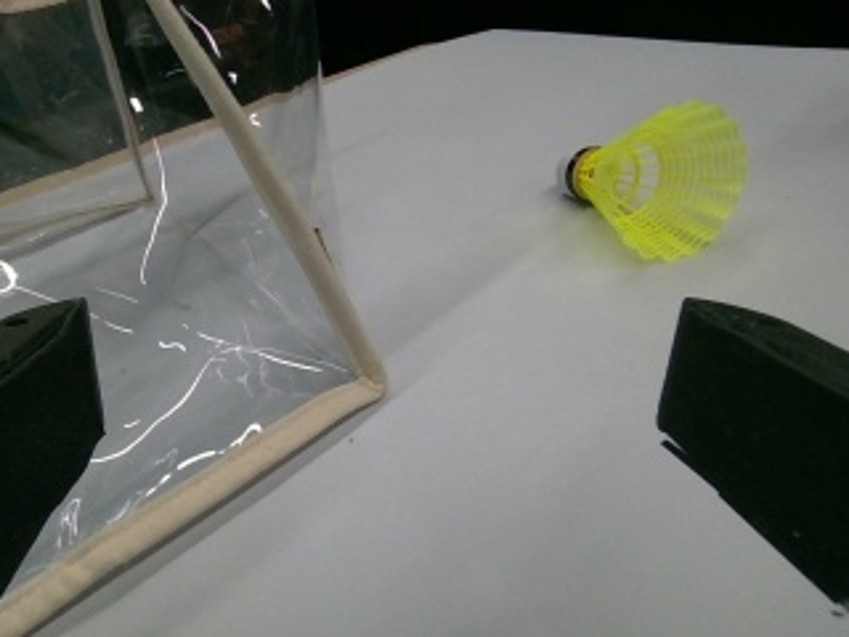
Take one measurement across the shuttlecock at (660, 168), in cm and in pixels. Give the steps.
Real span ≈ 6.1 cm
Edge pixels: (638, 125), (701, 247)
Span in the image = sqrt((701 - 638)^2 + (247 - 125)^2) = 137 px
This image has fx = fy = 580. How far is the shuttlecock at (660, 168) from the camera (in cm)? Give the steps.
Depth = focal length * real span / span in the image = 580 * 6.1 / 137 = 25.8 cm
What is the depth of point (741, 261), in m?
0.24
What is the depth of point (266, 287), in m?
0.27
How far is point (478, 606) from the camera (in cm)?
14.2
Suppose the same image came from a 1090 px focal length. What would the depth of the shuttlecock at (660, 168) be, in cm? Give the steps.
Depth = focal length * real span / span in the image = 1090 * 6.1 / 137 = 48.5 cm
